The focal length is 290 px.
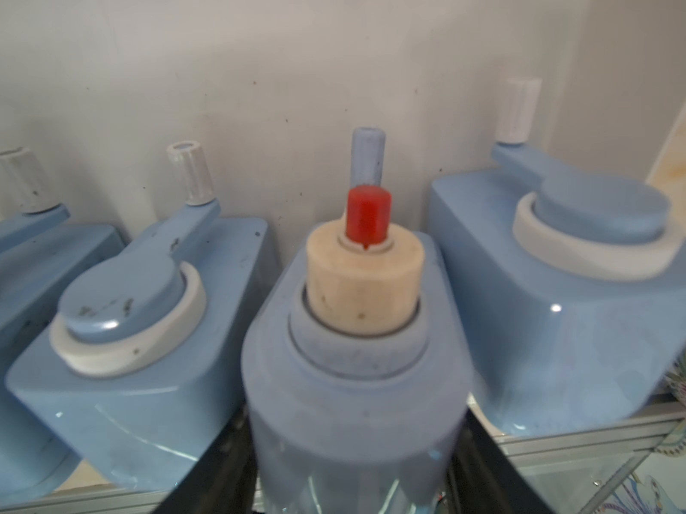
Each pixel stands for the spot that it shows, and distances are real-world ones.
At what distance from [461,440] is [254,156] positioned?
4.67 inches

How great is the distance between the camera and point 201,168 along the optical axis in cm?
10.4

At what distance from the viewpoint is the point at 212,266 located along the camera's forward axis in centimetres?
10.3

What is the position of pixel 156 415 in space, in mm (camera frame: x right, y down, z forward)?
(-47, 37, 75)

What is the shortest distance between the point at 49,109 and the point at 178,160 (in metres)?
0.06

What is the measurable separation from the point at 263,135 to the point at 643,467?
51.9 cm

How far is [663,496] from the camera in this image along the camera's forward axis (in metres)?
0.32

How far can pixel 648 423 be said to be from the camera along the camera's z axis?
288mm

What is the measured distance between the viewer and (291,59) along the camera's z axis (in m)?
0.10

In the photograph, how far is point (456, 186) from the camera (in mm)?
116

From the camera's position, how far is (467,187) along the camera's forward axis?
0.11 m

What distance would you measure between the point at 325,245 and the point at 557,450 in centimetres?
38.0

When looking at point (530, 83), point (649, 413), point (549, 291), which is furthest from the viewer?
point (649, 413)

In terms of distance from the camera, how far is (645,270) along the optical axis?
6.6 centimetres

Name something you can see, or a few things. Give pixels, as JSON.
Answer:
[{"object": "blue sharpener", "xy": [356, 378]}]

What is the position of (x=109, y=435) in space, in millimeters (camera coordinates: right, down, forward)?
(-62, 44, 79)

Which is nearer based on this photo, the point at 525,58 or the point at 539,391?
the point at 539,391

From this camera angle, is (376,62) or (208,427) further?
(376,62)
